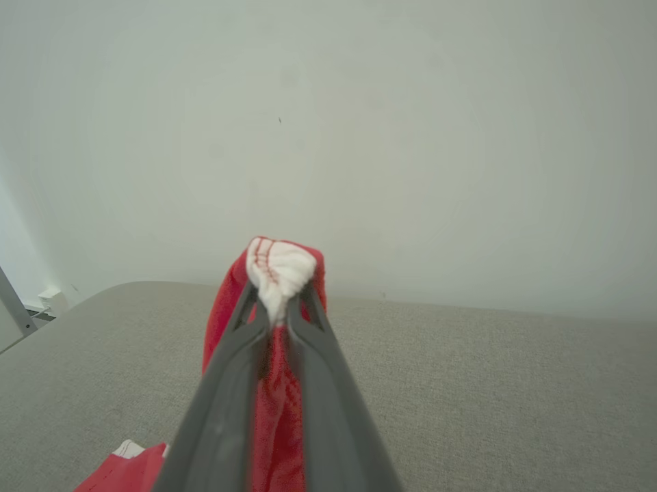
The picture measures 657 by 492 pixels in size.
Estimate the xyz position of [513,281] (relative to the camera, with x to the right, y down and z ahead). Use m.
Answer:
(0.294, 0.057, 0.560)

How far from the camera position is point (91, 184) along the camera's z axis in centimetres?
79.9

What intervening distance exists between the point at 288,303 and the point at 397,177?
49.5 cm

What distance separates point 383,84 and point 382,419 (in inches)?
17.89

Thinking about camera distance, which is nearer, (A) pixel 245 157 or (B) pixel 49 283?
(A) pixel 245 157

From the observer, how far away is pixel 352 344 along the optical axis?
14.70 inches

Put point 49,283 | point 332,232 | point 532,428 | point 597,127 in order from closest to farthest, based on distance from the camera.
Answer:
point 532,428, point 597,127, point 332,232, point 49,283

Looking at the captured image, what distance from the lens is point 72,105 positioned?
0.73 metres

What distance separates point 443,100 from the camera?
501 millimetres

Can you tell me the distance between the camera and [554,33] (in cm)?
43.9

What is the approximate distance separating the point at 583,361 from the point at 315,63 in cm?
51.6

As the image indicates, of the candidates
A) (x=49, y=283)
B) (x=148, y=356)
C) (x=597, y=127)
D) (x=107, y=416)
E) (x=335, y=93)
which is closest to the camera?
(x=107, y=416)

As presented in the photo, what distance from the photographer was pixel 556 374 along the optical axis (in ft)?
1.01

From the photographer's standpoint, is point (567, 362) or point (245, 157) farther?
point (245, 157)

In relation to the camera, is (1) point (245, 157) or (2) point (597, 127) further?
(1) point (245, 157)

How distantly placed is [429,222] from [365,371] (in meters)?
0.31

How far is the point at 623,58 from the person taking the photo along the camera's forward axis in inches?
16.76

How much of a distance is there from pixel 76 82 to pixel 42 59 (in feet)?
0.38

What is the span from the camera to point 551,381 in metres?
0.30

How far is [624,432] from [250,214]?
1.978ft

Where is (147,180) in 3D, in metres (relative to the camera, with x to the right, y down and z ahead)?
(-0.413, -0.153, 0.732)

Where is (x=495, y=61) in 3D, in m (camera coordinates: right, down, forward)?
(0.214, -0.238, 0.468)

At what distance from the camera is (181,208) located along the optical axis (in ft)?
2.39
